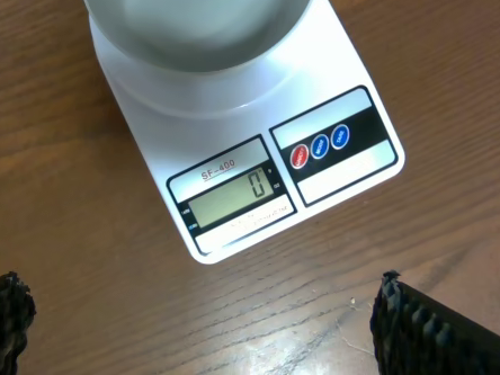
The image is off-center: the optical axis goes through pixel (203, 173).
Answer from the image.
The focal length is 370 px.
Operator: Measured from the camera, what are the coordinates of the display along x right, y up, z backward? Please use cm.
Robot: (2.8, -1.0, -23.2)
